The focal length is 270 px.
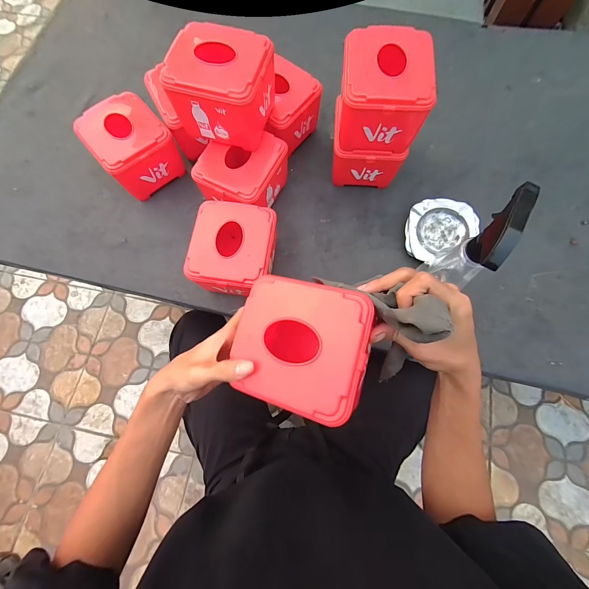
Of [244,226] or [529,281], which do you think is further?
[529,281]

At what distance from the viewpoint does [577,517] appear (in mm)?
721

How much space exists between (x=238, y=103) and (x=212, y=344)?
0.301 m

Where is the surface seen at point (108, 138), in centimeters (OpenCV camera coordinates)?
(-29.1, -24.4, 42.7)

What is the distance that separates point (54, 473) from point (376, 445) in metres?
0.876

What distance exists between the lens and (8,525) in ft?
2.342

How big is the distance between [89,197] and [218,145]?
27.7 centimetres

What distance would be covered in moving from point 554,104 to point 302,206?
21.77 inches

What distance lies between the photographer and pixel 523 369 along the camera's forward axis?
0.434 m

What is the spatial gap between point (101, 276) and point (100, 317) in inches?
19.73

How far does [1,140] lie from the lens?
51.9 cm

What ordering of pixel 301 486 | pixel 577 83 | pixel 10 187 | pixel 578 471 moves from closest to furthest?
pixel 301 486, pixel 10 187, pixel 577 83, pixel 578 471

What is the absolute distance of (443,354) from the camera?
254 mm

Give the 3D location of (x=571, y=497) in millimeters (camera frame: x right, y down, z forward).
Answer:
(744, 545, 734)

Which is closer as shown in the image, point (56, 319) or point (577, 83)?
point (577, 83)

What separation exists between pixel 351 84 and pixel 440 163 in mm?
276

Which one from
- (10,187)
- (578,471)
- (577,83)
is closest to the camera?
(10,187)

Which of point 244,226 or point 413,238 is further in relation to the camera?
point 413,238

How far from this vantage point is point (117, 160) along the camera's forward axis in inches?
16.60

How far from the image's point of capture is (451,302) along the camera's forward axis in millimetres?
233

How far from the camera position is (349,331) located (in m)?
0.234

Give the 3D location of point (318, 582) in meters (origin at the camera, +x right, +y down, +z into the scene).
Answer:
(0.018, 0.213, 0.202)

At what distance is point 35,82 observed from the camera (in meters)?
0.559
